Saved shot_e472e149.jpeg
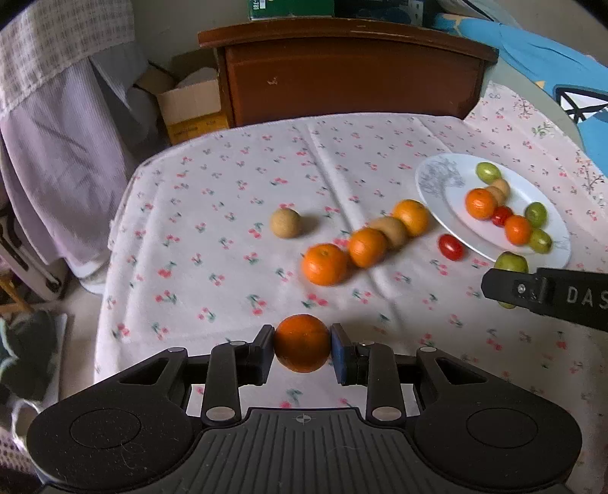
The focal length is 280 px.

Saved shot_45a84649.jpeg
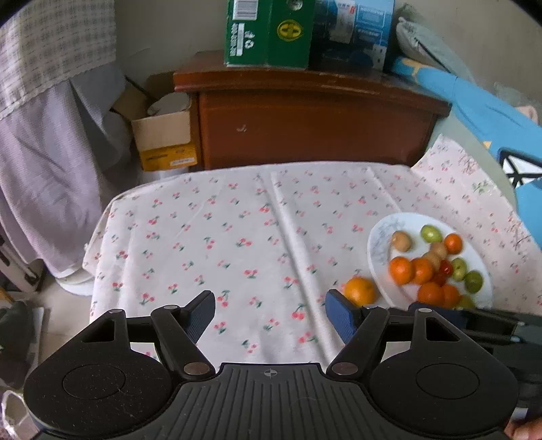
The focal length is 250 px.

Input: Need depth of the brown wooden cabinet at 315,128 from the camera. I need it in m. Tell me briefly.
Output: Around 0.384 m.
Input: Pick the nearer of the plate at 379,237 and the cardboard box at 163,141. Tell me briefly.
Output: Should be the plate.
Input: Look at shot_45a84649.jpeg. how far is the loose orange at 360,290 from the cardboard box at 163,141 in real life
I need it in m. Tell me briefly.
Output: Looks like 0.461 m.
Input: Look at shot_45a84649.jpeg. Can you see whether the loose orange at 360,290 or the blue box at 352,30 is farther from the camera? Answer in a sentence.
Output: The blue box is further away.
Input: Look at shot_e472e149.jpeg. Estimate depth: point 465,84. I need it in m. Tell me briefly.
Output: Maybe 0.379 m.
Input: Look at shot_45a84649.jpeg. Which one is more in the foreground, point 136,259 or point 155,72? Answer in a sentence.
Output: It looks like point 136,259 is nearer.
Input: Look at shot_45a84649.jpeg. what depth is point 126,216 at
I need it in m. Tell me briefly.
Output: Close to 0.317 m.
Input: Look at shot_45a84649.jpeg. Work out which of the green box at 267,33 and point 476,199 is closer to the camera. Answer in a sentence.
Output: It looks like the green box at 267,33 is nearer.
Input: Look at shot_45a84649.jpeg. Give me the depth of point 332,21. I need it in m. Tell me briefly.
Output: Somewhere near 0.420 m.
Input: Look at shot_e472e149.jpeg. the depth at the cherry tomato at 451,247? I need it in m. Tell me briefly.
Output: 0.219 m, roughly.
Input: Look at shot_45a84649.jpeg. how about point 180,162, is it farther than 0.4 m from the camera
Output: yes
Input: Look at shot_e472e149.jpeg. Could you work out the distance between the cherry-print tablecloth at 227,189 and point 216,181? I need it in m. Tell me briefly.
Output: Looks like 0.025 m.
